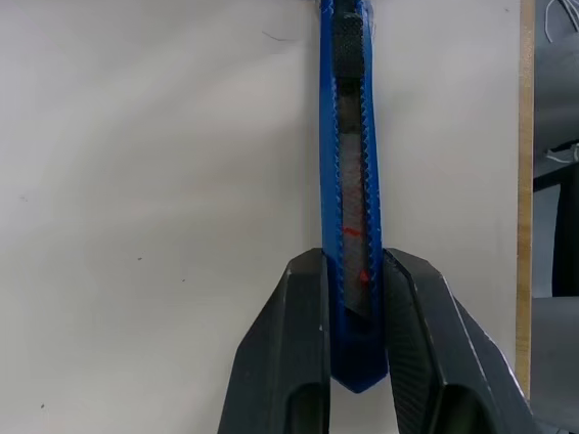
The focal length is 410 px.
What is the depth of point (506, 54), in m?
0.13
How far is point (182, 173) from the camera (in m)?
0.10
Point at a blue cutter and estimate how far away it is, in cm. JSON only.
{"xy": [350, 183], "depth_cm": 9.6}
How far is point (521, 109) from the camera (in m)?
0.13
